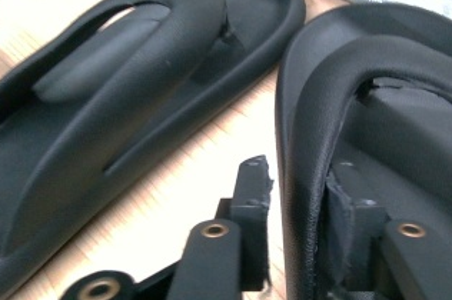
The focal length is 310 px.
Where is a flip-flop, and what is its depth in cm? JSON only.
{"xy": [100, 105], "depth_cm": 13.4}
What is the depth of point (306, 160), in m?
0.09
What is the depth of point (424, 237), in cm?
6.8
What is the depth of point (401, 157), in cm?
14.2
